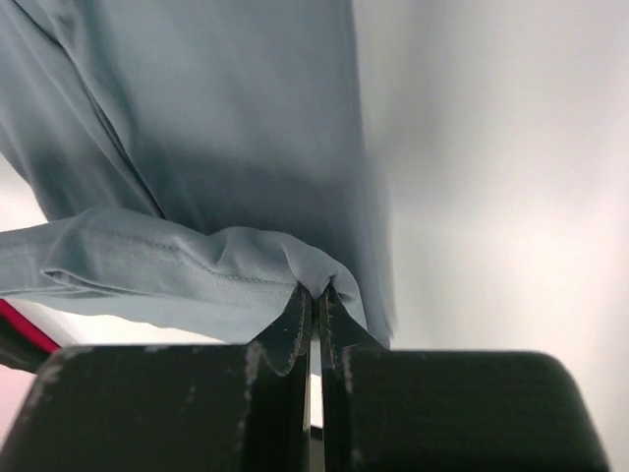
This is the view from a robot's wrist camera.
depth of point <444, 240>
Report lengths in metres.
The camera is 0.199 m from point <444, 240>.
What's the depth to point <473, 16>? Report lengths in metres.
Somewhere near 0.128 m.
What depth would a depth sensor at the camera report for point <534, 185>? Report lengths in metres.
Point <534, 185> sits about 0.162 m away.
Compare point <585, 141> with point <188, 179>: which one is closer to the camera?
Point <585, 141> is closer to the camera.
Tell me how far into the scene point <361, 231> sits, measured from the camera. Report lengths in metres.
Roughly 0.206 m.
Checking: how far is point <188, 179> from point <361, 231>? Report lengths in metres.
My estimate is 0.103 m.
